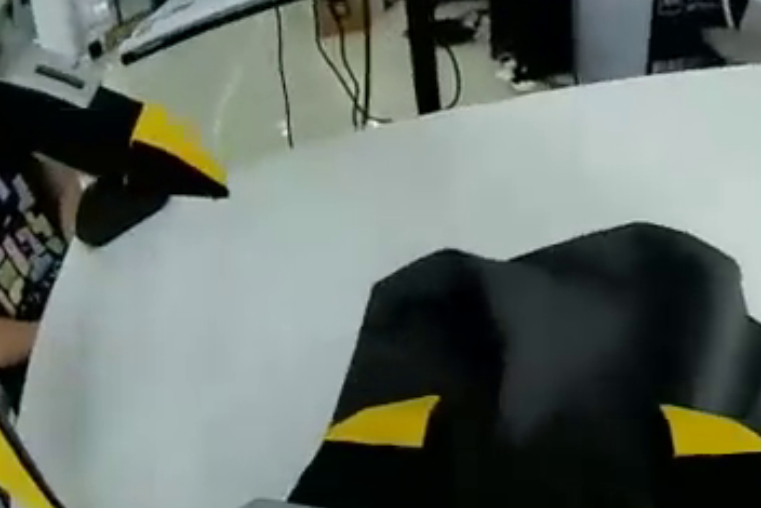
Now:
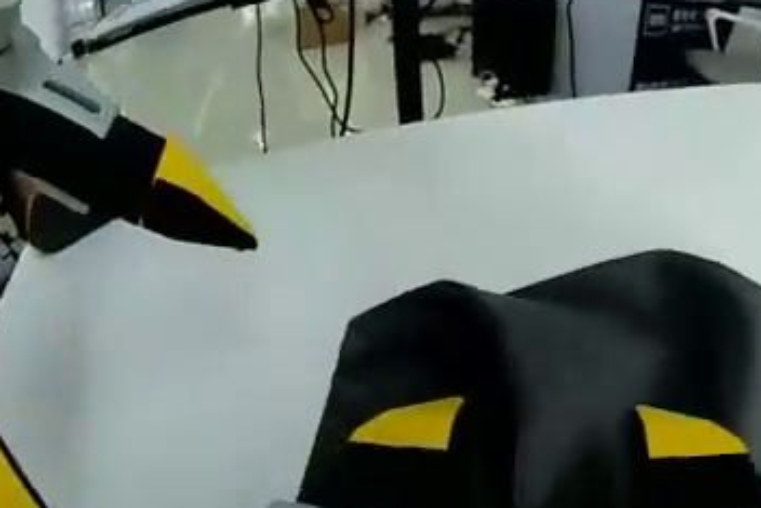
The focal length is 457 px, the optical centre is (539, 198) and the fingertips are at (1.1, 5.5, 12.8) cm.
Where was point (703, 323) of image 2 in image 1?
[671, 288]
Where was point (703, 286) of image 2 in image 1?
[674, 254]
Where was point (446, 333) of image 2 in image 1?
[446, 299]
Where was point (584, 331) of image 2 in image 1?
[565, 295]
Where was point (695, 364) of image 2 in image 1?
[660, 325]
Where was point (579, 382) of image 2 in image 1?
[558, 339]
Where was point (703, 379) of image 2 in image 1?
[668, 339]
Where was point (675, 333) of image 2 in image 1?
[645, 298]
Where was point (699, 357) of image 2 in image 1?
[664, 319]
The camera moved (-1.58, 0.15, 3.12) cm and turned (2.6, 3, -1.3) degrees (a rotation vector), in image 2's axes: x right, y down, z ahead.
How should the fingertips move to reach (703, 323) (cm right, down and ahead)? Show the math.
In image 1: (671, 288)
Lens distortion: too large to triangulate
Depth by eye ≈ 16.1 cm
Right of the camera ≈ 6.2 cm
Down from the camera ≈ 4.7 cm
Offset = (right, down, depth) - fingertips = (6.2, 4.7, 16.1) - (1.1, 5.5, 12.8) = (5.1, -0.8, 3.3) cm
Between the fingers? no
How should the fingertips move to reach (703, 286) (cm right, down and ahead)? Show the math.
In image 1: (674, 254)
Lens distortion: too large to triangulate
Depth by eye ≈ 17.4 cm
Right of the camera ≈ 6.7 cm
Down from the camera ≈ 3.6 cm
Offset = (right, down, depth) - fingertips = (6.7, 3.6, 17.4) - (1.1, 5.5, 12.8) = (5.6, -1.9, 4.6) cm
Between the fingers? no
